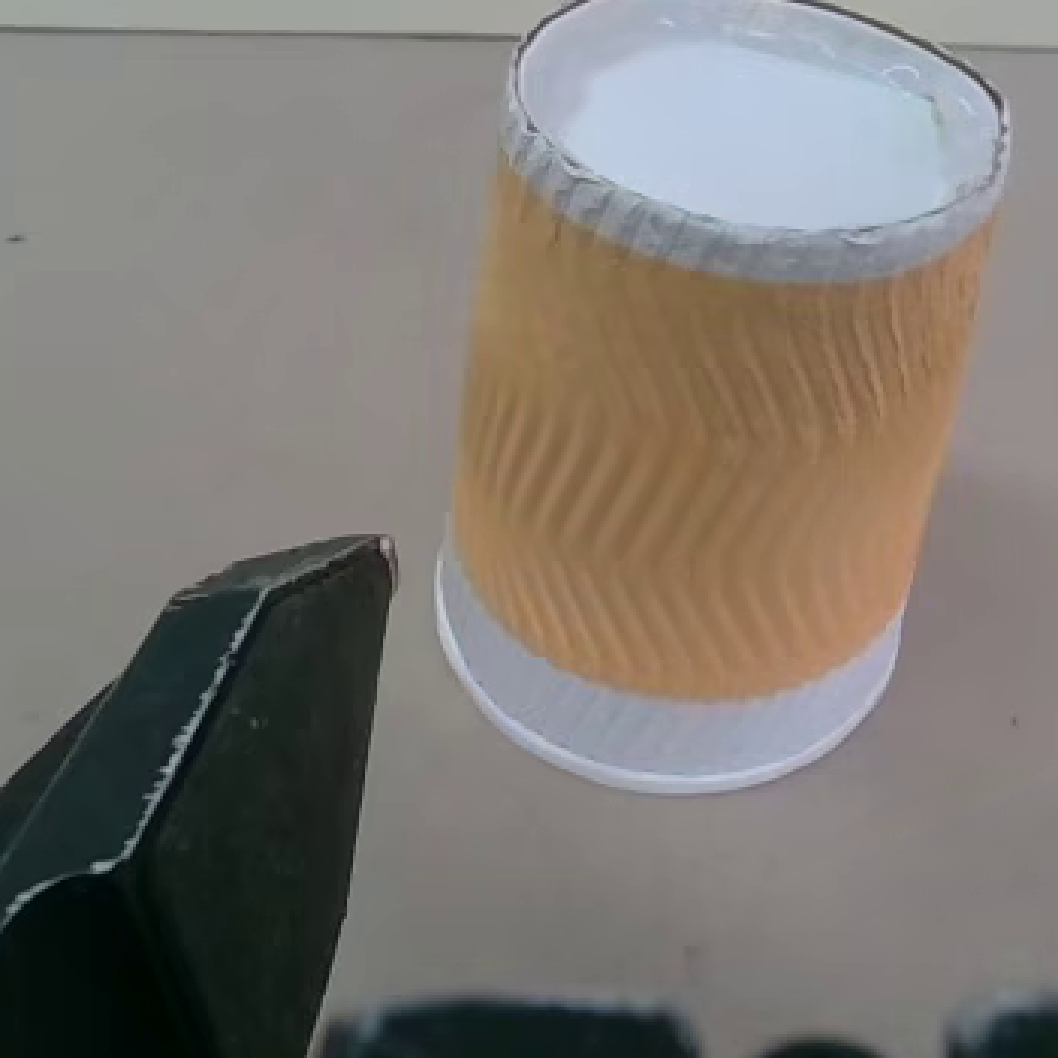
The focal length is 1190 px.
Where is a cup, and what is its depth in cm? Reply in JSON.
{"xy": [739, 423], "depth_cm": 14.2}
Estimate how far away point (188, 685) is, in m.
0.066
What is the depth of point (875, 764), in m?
0.179
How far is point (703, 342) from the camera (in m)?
0.136
